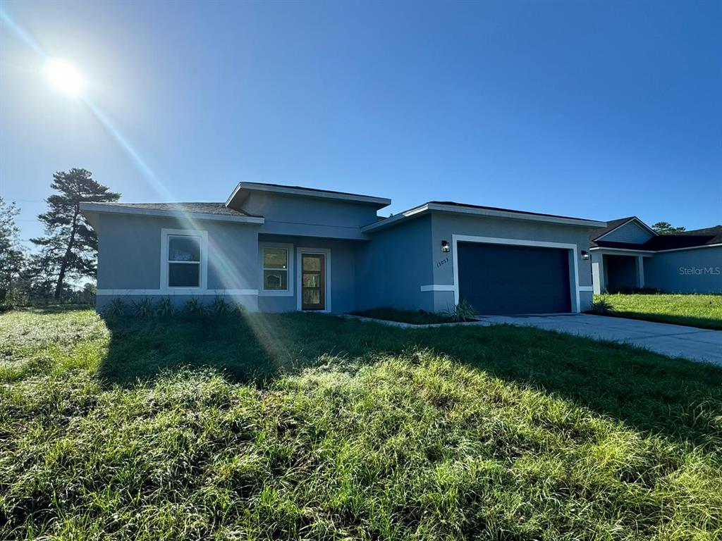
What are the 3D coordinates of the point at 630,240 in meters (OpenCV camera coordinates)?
(15.88, -1.76, 21.42)

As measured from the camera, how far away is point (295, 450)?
102 inches

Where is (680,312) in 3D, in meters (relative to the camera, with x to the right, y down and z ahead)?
(9.50, 1.25, 10.80)

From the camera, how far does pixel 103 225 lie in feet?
28.0

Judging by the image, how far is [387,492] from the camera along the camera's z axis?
224cm

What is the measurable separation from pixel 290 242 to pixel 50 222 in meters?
24.3

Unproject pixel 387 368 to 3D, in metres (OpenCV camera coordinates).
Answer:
(0.31, 1.16, 4.32)

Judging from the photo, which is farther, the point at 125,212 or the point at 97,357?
the point at 125,212

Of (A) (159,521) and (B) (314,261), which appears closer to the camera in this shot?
(A) (159,521)

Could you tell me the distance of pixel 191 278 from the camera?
30.6 ft

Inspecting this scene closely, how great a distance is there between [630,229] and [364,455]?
2505 cm

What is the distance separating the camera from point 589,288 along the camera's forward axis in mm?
11469

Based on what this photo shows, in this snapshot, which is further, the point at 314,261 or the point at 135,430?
the point at 314,261

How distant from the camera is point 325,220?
11.3 meters

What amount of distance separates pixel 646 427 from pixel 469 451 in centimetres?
170

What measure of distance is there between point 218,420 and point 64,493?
0.96 meters

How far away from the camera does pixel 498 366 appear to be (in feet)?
14.9

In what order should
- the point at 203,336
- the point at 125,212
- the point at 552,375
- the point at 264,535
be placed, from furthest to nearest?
the point at 125,212 > the point at 203,336 > the point at 552,375 > the point at 264,535

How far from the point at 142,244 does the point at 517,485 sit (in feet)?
30.6

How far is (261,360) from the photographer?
14.7ft

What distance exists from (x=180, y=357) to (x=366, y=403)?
8.51 ft

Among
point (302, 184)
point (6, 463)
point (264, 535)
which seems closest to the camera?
point (264, 535)

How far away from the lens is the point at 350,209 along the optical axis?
11.7 m
